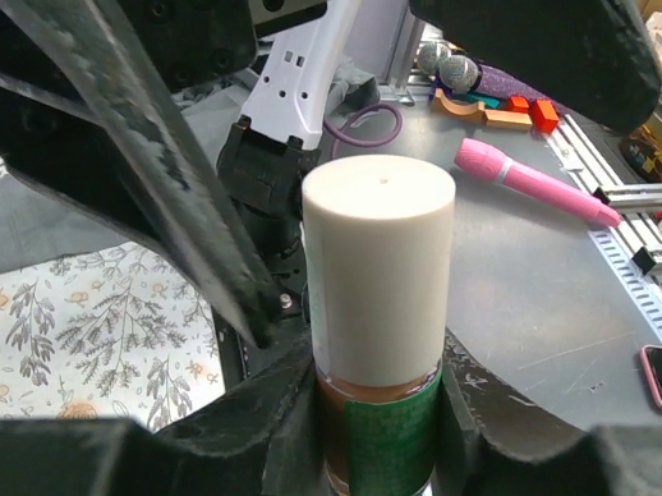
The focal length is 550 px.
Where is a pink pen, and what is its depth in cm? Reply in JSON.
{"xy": [484, 160], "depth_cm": 71.2}
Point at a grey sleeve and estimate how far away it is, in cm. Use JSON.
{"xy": [10, 229], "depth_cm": 49.2}
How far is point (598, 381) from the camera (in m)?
0.577
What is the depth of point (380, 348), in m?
0.089
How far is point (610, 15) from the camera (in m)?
0.094
